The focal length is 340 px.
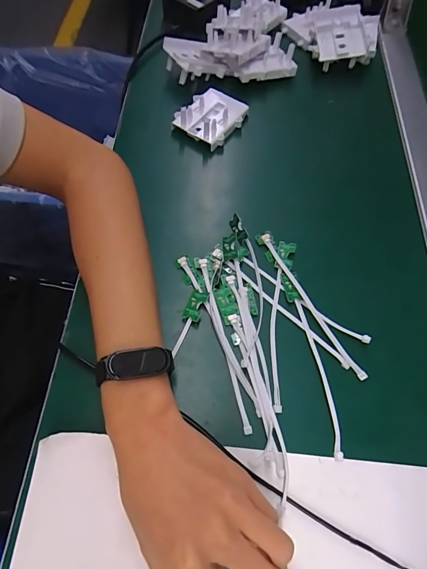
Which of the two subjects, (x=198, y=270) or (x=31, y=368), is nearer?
(x=198, y=270)

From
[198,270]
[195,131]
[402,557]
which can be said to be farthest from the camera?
[195,131]

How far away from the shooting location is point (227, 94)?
1.397ft

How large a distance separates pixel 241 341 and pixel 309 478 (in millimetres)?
118

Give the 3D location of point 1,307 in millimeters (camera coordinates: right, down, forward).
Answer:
(-293, 32, 456)

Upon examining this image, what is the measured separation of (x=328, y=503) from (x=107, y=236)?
267 millimetres

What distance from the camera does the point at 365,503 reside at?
0.825ft

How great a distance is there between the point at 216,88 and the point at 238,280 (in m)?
0.266

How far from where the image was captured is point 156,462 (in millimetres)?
217

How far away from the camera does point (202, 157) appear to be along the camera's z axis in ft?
1.353

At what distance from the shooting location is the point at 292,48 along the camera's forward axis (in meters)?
0.443

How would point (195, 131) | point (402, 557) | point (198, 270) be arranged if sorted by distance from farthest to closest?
1. point (195, 131)
2. point (198, 270)
3. point (402, 557)

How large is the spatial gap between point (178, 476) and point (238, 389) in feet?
0.305

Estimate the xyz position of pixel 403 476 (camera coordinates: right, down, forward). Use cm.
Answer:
(14.5, 14.7, 26.1)

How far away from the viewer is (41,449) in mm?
248

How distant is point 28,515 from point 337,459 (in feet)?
0.783

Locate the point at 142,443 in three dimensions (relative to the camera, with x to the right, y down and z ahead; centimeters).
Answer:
(-4.9, 11.0, 22.7)

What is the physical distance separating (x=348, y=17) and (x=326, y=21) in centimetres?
2.5

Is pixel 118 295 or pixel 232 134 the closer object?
pixel 118 295

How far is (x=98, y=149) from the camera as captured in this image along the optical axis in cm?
31.6

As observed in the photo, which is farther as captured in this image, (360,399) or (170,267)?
(170,267)

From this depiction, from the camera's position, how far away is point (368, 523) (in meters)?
0.245

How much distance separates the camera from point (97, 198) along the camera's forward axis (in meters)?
0.282
